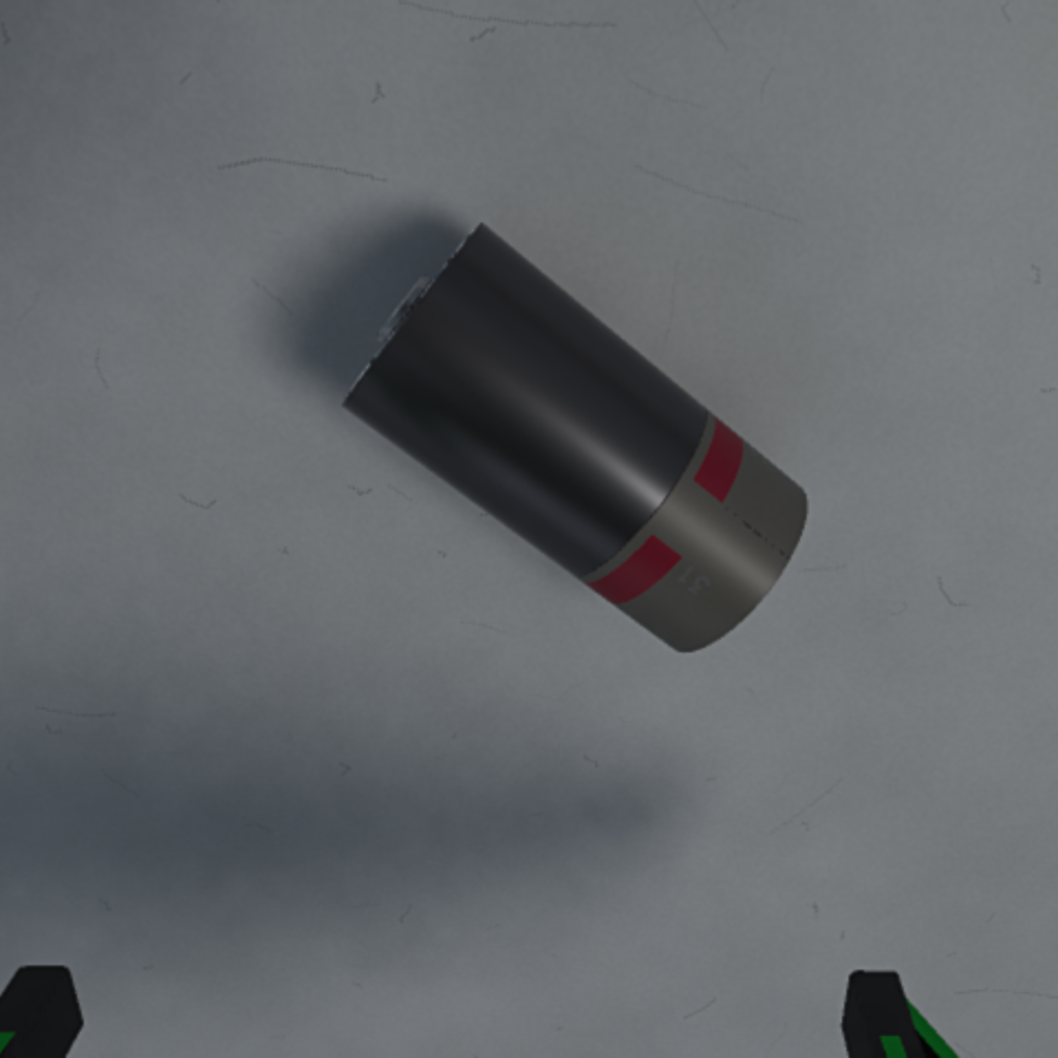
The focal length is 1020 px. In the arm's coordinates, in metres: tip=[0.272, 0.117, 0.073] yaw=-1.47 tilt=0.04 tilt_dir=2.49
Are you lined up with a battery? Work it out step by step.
Battery: pixel (580, 446)
Going straight down, the gripper lands at: (506, 779)
Offset right in the image ≈ 0.013 m
Offset up in the image ≈ 0.067 m
Image right, in the arm's axes = (cos(yaw), sin(yaw)) = (cos(-1.47), sin(-1.47)) = (0.101, -0.995)
Image up, in the arm's axes = (-sin(yaw), cos(yaw)) = (0.995, 0.101)
Move = offset right × image right + offset up × image up = 0.013 × (0.101, -0.995) + 0.067 × (0.995, 0.101) = (0.068, -0.006) m
Target = tip + move = (0.272, 0.117) + (0.068, -0.006) = (0.340, 0.111) m
Distance to move = √(0.068² + (-0.006)²) = 0.068 m
Lined up (within 0.02 m)? 0.068 ≥ 0.02, so no
